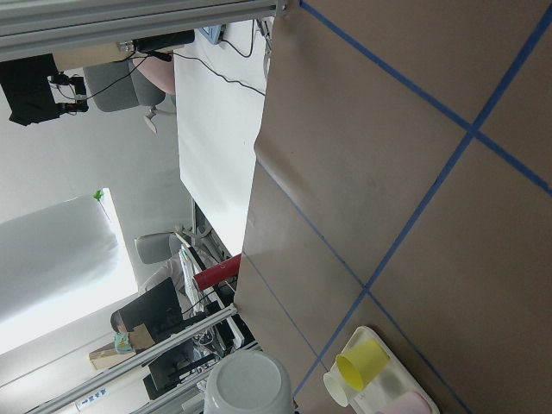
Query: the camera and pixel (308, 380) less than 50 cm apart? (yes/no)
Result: No.
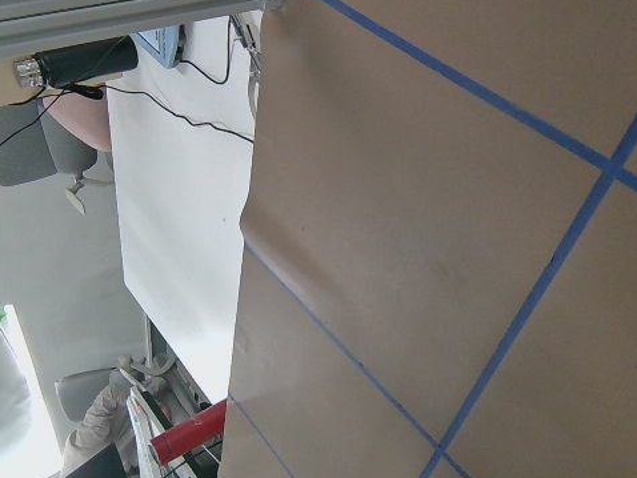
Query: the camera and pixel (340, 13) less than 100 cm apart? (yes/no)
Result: Yes.
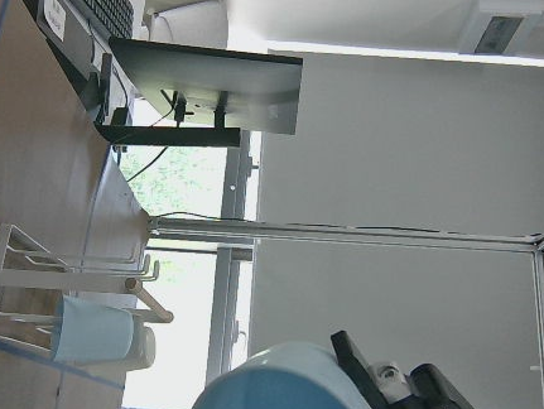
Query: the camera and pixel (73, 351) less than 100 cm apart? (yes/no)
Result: Yes.
